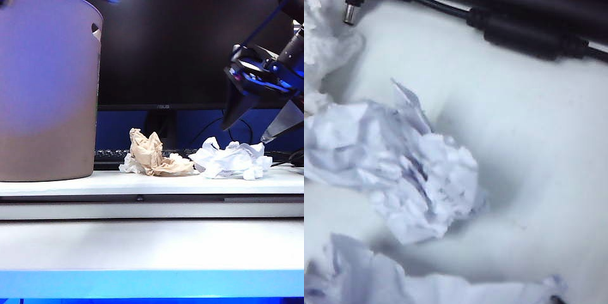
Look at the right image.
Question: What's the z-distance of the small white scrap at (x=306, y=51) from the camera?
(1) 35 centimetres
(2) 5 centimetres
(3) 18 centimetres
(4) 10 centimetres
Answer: (3)

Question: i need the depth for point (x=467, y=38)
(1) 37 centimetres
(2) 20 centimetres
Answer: (2)

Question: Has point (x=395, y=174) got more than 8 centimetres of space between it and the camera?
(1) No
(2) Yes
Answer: (2)

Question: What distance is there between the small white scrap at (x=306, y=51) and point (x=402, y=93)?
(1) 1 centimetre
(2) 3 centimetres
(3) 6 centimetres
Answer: (3)

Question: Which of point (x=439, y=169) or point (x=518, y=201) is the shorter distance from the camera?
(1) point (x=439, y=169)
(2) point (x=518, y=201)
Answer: (1)

